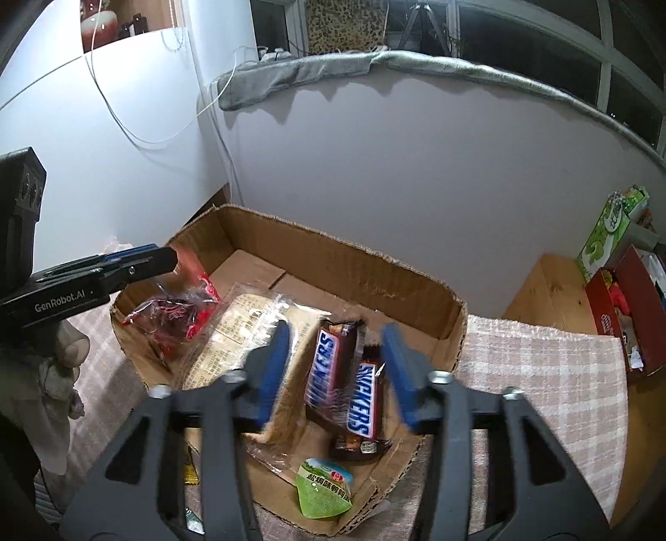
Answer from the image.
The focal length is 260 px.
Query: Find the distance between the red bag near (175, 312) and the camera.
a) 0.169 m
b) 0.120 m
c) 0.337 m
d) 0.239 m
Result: a
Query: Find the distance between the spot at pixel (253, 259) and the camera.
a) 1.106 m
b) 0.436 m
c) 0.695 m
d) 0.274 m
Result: d
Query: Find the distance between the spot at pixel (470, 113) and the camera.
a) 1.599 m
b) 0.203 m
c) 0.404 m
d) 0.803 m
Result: c
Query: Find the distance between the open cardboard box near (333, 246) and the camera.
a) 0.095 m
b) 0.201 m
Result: b
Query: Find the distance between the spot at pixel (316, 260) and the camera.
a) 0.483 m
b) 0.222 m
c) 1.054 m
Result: b
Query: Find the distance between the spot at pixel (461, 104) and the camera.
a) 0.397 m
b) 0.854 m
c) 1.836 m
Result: a
